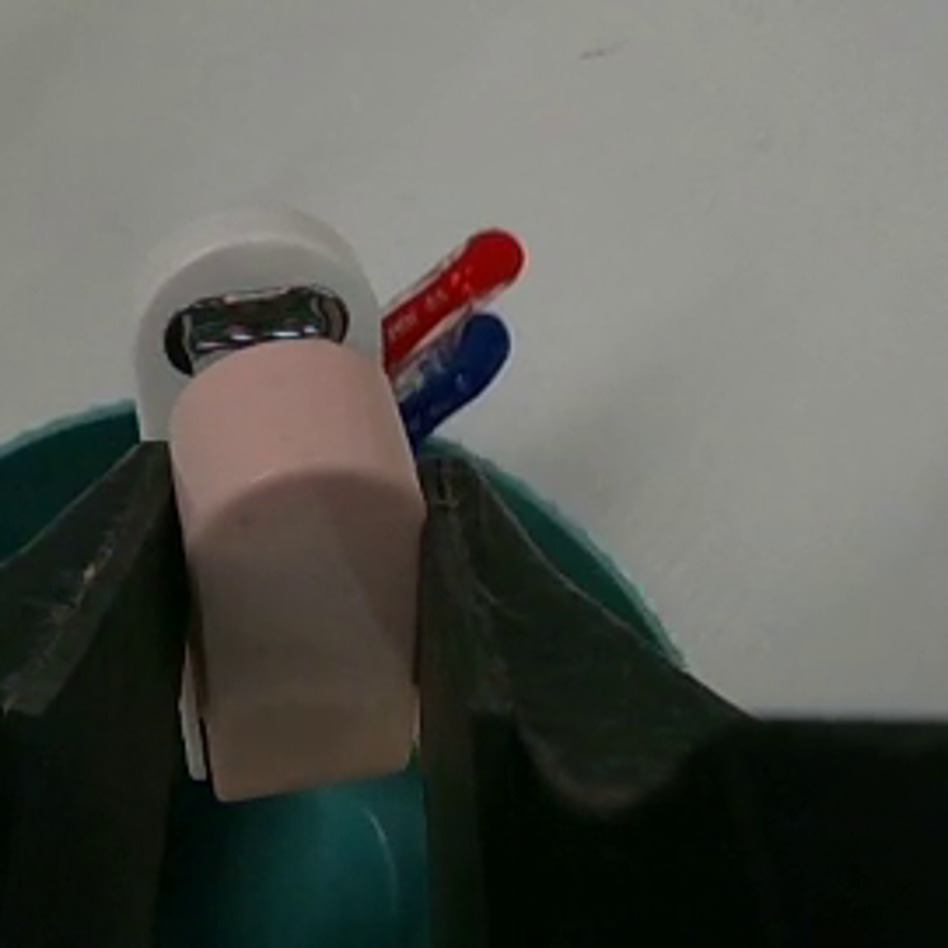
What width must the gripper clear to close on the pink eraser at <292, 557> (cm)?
1.9 centimetres.
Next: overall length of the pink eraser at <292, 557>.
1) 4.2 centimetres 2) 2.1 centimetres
1)
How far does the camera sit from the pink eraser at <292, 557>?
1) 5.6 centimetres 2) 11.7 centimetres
2)
